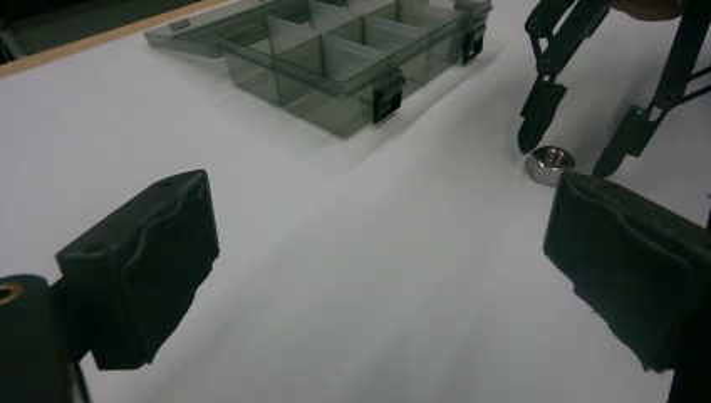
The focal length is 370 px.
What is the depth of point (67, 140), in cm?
25.5
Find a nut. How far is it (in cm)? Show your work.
Pixel: (549, 162)
Edges: (533, 180), (563, 150)
Apparent span = sqrt((563 - 533)**2 + (180 - 150)**2) = 42 px
Real span ~ 2.5 cm
Distance from the camera = focal length * real span / apparent span = 370 * 2.5 / 42 = 22.0 cm
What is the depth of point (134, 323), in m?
0.066
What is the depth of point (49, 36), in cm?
130.7
